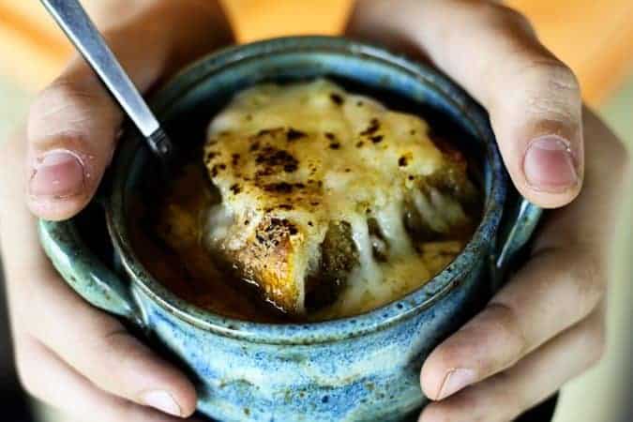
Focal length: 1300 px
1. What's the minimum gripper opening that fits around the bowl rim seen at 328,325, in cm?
10.9 cm
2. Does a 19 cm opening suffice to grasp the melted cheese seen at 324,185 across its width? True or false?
True
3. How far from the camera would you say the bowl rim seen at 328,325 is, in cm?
33.4 cm
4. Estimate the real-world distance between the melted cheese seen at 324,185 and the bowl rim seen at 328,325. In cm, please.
5.4 cm
